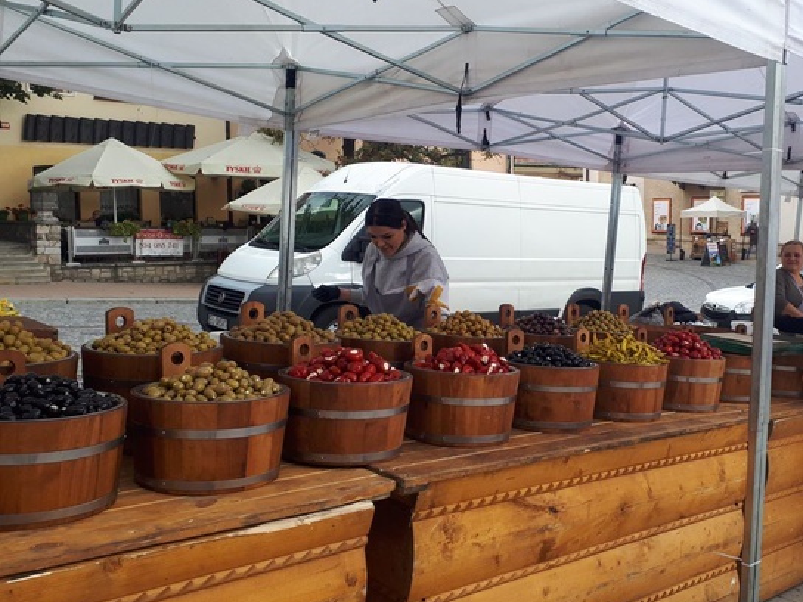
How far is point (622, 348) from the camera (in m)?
3.697
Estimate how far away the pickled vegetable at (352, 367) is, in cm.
276.8
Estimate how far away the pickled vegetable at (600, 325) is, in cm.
462.1
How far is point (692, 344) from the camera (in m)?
3.993
